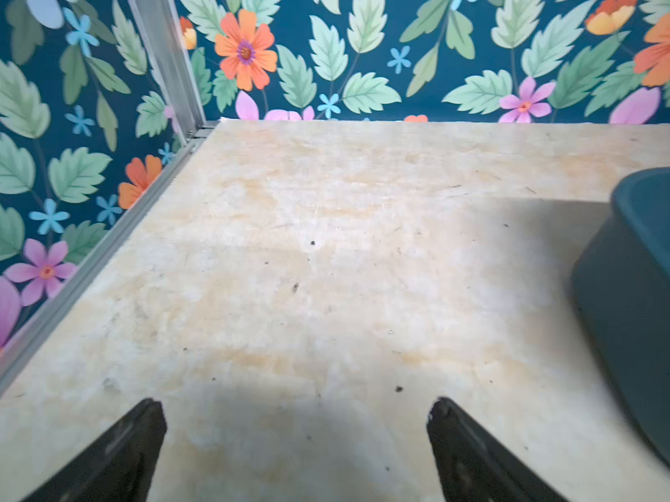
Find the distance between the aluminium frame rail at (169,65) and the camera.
35.6 cm
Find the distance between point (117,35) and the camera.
30.6 cm
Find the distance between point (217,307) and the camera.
19.9 cm
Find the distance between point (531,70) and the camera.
36.7 cm
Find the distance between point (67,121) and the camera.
26.2 cm
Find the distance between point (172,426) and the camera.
14.8 cm
